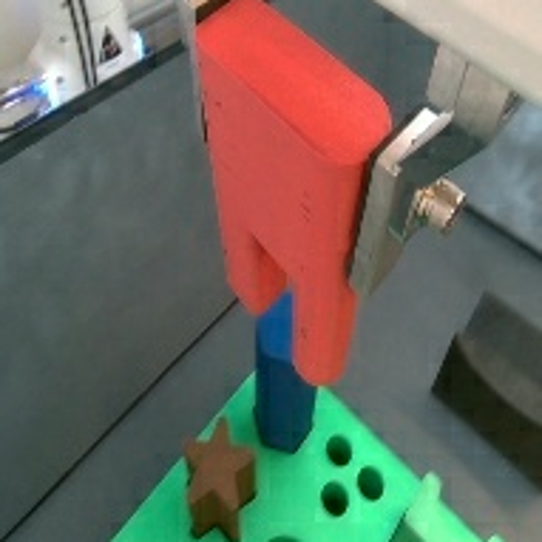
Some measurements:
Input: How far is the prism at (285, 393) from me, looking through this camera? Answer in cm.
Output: Somewhere near 32.3 centimetres.
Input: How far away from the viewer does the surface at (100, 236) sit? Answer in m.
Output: 0.424 metres, roughly.
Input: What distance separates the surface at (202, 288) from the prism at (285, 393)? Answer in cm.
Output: Just about 19.2 centimetres.
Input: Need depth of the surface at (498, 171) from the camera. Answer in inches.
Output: 23.2 inches, roughly.
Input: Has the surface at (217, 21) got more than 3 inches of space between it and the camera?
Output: yes
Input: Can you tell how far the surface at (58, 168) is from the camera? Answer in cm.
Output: Roughly 40.3 centimetres from the viewpoint.
